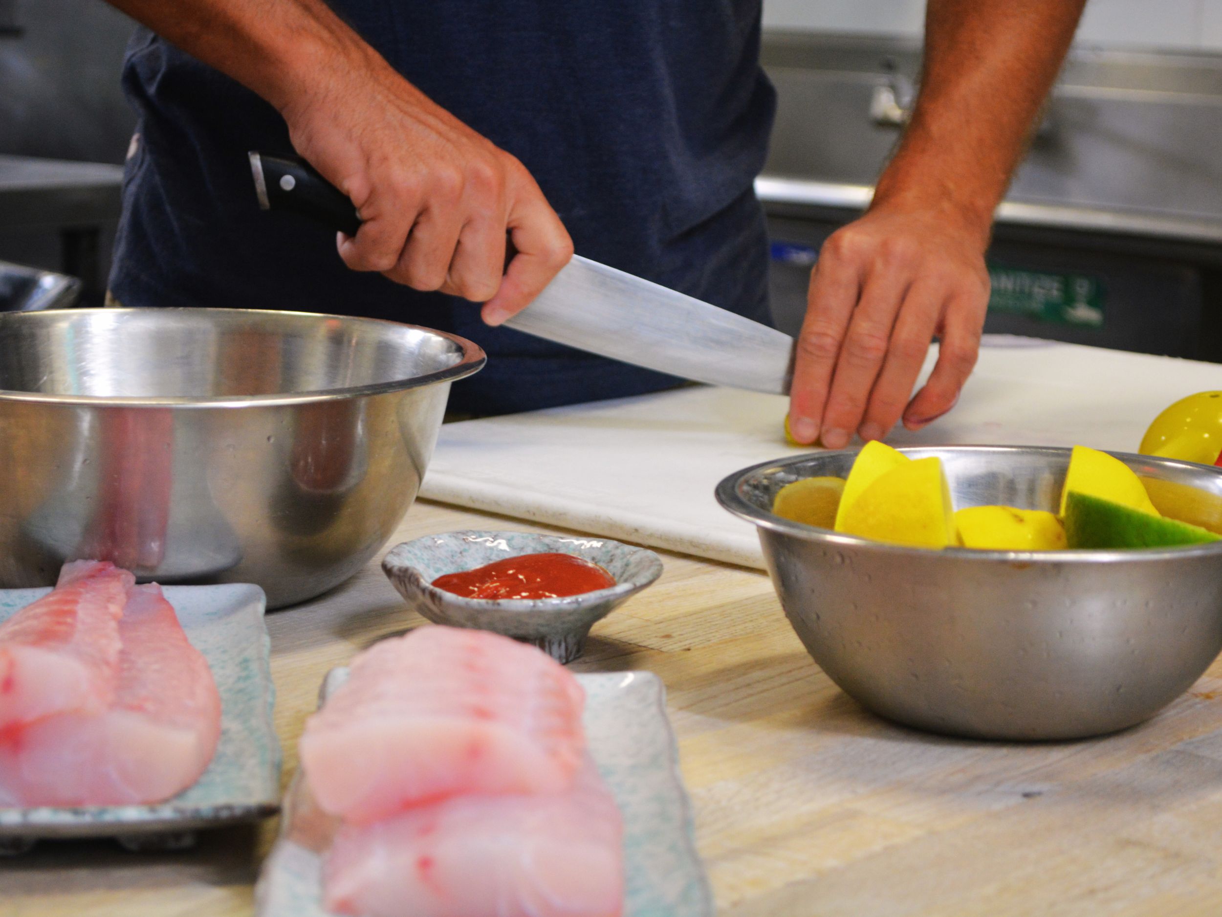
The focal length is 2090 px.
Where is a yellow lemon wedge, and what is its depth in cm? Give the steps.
Position in the image: (903, 506)
Edges: (837, 520), (949, 499)
Size in the image = √((949 − 837)² + (520 − 499)²) = 114 px
Actual size ≈ 4.4 cm
Distance = focal length × actual size ÷ size in the image = 2090 × 4.4 ÷ 114 = 80.7 cm
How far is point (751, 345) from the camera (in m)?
1.328
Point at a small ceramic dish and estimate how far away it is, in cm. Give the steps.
Position in the image: (517, 613)
Edges: (382, 569), (649, 583)
Size in the image = √((649 − 382)² + (583 − 569)²) = 267 px
Actual size ≈ 11.2 cm
Distance = focal length × actual size ÷ size in the image = 2090 × 11.2 ÷ 267 = 87.7 cm
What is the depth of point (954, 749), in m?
0.806
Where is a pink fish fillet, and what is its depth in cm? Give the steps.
Position in the image: (443, 724)
Edges: (301, 751), (582, 697)
Size in the image = √((582 − 301)² + (751 − 697)²) = 286 px
Actual size ≈ 9.2 cm
Distance = focal length × actual size ÷ size in the image = 2090 × 9.2 ÷ 286 = 67.2 cm
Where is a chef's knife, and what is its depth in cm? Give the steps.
Position in the image: (588, 303)
Edges: (254, 179), (790, 377)
Size in the image = √((790 − 254)² + (377 − 179)²) = 571 px
Actual size ≈ 34.7 cm
Distance = focal length × actual size ÷ size in the image = 2090 × 34.7 ÷ 571 = 127.0 cm
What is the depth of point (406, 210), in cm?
112.7
